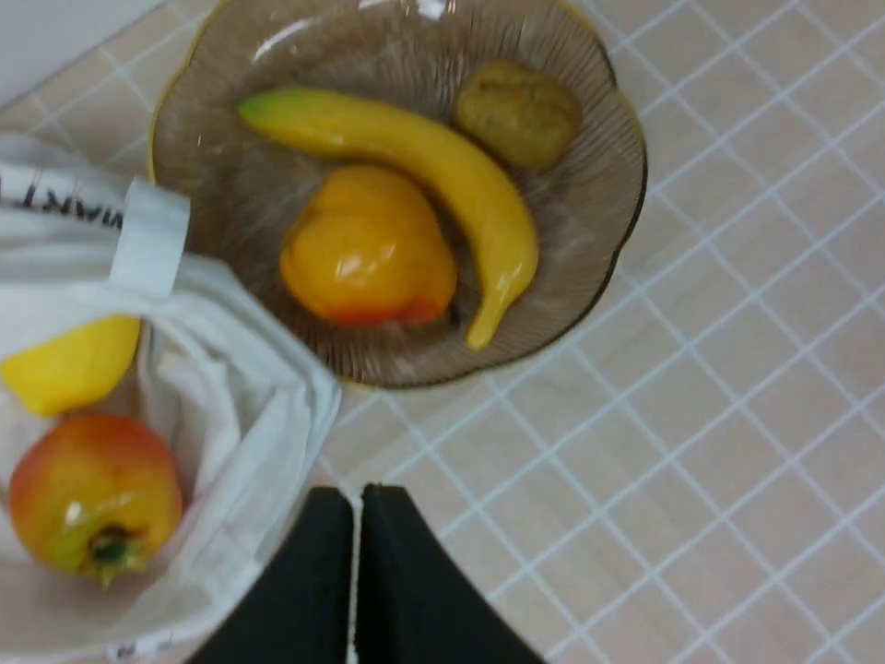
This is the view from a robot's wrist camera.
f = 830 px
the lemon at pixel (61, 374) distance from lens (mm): 377
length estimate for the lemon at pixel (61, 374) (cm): 5.9
